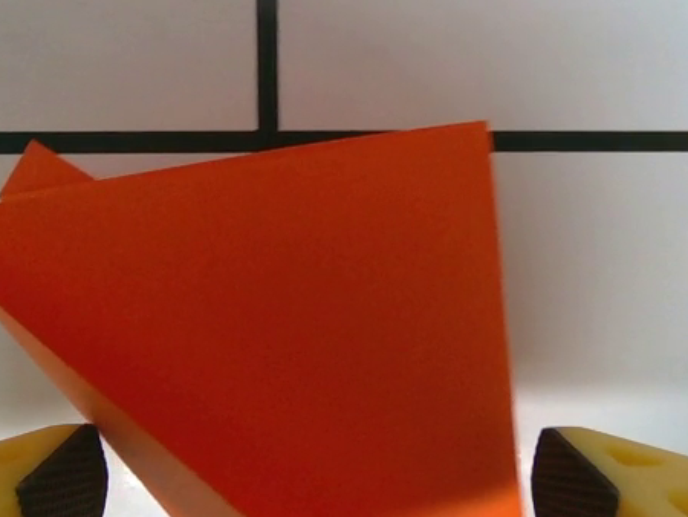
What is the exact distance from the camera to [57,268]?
9.5cm

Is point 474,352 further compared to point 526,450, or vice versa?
point 526,450

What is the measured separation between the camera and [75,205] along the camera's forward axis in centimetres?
9.5

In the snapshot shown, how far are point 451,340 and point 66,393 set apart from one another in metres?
0.07

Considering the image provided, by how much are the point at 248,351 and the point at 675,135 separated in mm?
89

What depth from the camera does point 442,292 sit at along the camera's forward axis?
0.339 ft

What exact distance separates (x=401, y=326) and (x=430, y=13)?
0.06 m

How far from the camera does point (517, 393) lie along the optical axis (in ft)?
0.40

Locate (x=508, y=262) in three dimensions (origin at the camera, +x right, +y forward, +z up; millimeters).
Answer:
(31, 117, -1)

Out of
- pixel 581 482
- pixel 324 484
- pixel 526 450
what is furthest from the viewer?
pixel 526 450

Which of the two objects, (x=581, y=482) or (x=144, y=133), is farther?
(x=144, y=133)

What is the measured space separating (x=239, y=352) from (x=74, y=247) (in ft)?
0.10

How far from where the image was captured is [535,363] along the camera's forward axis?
0.12 m

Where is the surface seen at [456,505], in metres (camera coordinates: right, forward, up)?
(0.019, 0.106, -0.042)

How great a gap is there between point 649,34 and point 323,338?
0.08m

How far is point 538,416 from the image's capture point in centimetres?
12.4

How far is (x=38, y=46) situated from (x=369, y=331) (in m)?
0.07

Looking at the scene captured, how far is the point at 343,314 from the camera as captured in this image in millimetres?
101

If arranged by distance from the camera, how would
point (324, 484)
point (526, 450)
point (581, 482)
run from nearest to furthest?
point (581, 482)
point (324, 484)
point (526, 450)

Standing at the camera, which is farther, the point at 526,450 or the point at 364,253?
the point at 526,450

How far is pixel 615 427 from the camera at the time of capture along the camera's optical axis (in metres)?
0.13

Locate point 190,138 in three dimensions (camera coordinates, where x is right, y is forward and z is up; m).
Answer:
(-0.027, 0.105, 0.021)

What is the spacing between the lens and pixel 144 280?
0.317ft
